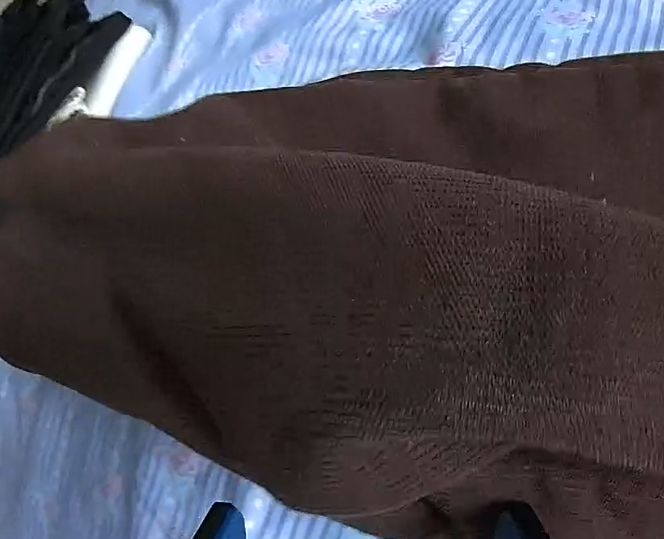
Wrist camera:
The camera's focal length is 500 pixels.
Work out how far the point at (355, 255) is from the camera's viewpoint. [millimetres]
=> I'd estimate 114 millimetres.
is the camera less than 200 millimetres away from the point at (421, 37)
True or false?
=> False
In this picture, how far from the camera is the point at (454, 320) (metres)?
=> That's 0.105 metres.
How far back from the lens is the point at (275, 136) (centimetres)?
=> 19.4 centimetres, roughly.
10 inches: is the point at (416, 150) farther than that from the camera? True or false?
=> False
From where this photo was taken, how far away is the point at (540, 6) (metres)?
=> The point at (540, 6) sits about 0.230 metres away.
